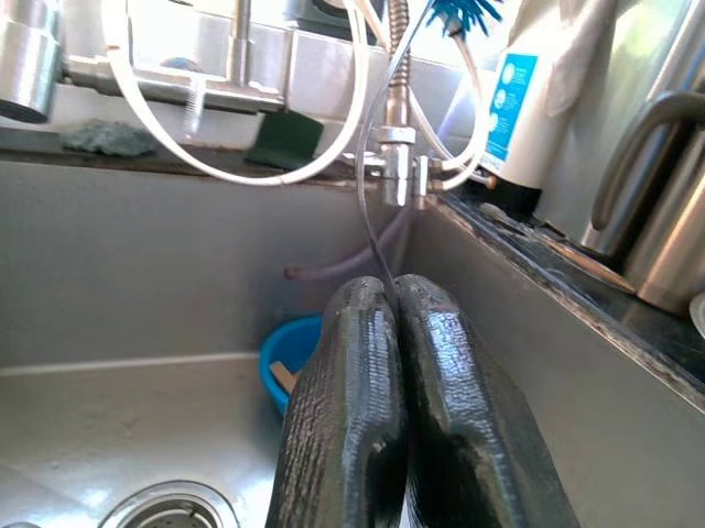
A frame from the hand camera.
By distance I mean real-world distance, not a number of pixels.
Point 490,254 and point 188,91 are 0.30 metres apart.
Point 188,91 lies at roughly 0.38 metres from the camera.
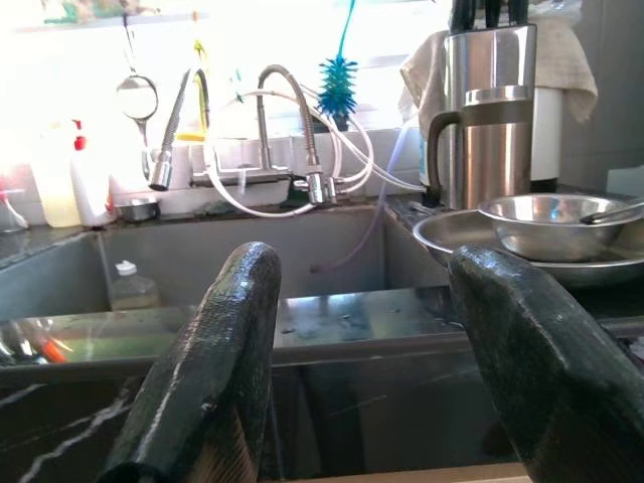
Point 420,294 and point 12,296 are 0.53 metres apart.
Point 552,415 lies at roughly 0.06 metres from the camera.
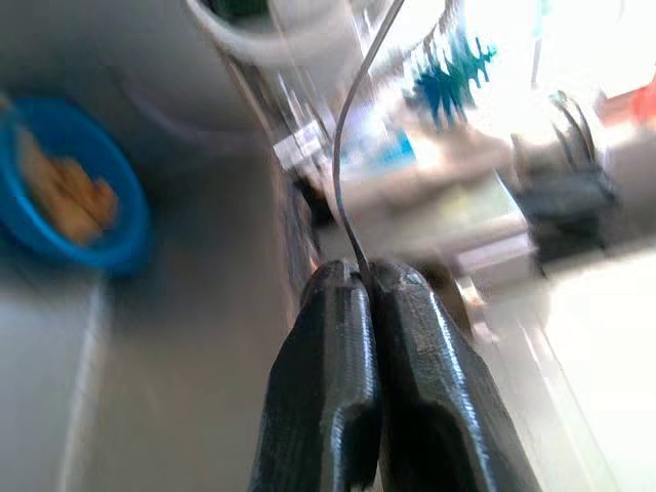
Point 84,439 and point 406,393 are 0.42 metres apart.
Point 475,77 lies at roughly 0.34 metres from the camera.
